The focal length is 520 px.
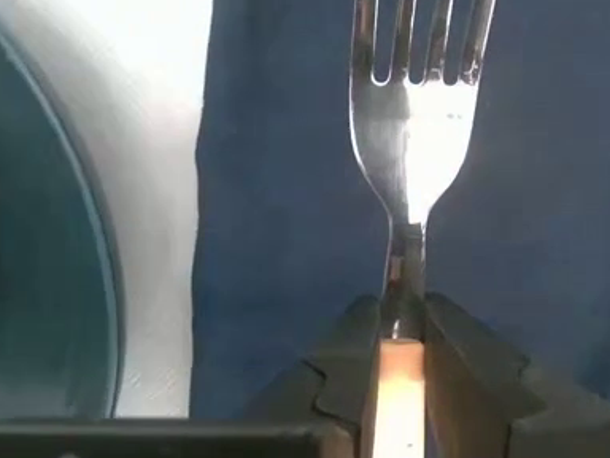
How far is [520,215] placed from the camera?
0.131m

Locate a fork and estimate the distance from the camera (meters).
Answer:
[428, 78], 0.104 meters

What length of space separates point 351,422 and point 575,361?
10.7 centimetres

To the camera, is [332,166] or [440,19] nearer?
[440,19]

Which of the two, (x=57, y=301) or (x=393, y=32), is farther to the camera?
(x=57, y=301)

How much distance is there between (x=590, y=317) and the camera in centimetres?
13.3

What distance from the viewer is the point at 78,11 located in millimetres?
144

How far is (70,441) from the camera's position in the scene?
1.43 inches

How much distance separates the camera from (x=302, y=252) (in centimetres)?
14.1

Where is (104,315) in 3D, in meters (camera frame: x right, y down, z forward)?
(-0.057, 0.025, 0.152)

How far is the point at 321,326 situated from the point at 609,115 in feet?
0.307

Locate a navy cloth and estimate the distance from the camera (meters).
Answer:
(599, 174), 0.126 meters

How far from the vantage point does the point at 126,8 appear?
142mm

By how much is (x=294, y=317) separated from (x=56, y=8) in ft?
0.350

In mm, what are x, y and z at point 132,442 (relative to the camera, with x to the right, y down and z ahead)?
(-12, 15, 36)

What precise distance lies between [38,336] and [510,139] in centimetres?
14.5

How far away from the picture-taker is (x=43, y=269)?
15.2cm

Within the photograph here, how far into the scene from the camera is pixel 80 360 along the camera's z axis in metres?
0.157

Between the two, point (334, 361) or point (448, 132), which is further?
point (448, 132)
